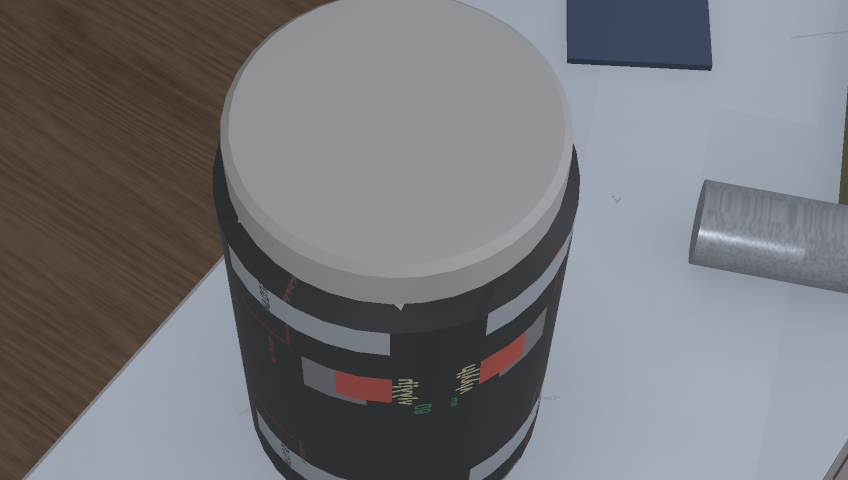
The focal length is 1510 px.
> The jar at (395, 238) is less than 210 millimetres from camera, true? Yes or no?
No.
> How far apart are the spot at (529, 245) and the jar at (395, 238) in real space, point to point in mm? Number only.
31
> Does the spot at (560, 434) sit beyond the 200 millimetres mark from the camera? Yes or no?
Yes.
